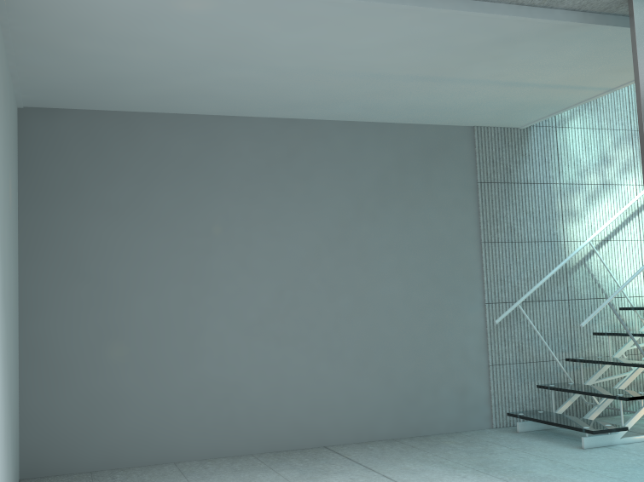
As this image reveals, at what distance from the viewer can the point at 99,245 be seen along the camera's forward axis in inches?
166

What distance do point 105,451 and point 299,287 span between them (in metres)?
1.43

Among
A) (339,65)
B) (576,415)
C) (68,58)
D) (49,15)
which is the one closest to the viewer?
(49,15)

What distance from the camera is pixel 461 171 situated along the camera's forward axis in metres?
5.02

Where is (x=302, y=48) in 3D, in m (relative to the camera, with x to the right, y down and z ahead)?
(-0.09, -0.87, 3.42)

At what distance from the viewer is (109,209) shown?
168 inches

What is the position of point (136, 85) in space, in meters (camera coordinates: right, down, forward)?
(-0.95, -0.80, 3.86)

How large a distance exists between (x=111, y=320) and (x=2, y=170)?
139cm

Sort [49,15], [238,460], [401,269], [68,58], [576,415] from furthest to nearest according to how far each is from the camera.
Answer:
[576,415] → [401,269] → [238,460] → [68,58] → [49,15]

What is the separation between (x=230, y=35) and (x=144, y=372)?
201 cm

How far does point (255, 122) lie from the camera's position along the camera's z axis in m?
4.59

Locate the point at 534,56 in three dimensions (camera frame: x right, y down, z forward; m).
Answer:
(1.03, -0.90, 3.67)

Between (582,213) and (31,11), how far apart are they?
3.86 metres

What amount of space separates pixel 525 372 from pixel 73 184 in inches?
122

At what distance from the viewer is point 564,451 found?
4078 mm

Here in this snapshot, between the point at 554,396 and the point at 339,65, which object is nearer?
the point at 339,65

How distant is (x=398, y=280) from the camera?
480cm

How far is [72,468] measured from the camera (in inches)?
160

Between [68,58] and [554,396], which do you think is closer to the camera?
[68,58]

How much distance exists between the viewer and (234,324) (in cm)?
443

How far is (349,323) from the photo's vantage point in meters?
4.66

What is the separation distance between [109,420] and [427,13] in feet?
8.91

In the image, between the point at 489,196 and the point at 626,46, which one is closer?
the point at 626,46
